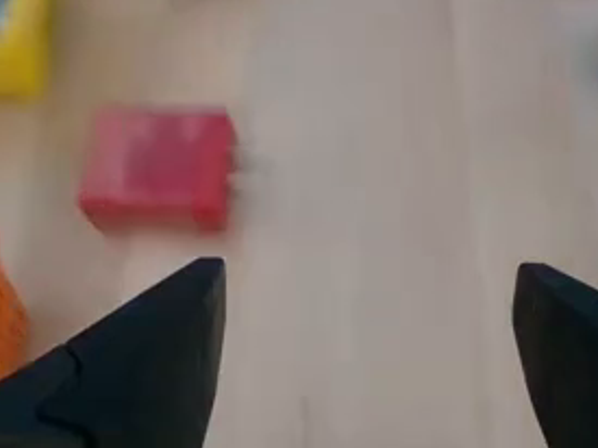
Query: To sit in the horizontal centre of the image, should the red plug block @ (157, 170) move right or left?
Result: right
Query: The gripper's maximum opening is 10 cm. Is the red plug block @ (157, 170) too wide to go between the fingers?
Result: no
